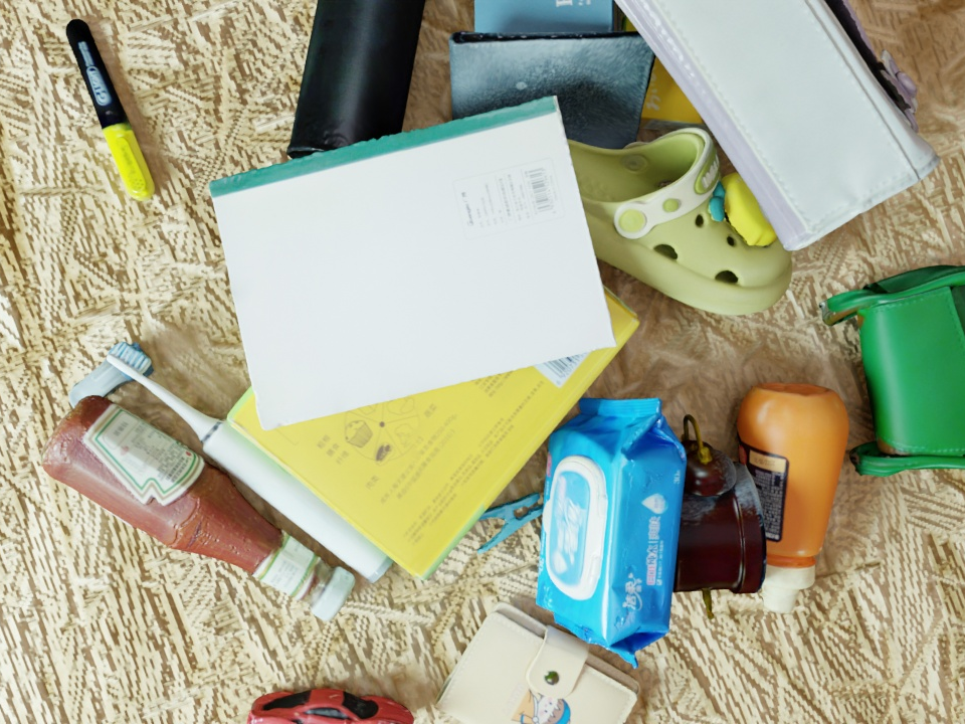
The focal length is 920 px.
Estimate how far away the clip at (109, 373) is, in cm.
59.6
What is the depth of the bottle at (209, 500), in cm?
58.1
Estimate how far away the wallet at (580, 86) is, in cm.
56.5
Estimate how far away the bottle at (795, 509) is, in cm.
59.6
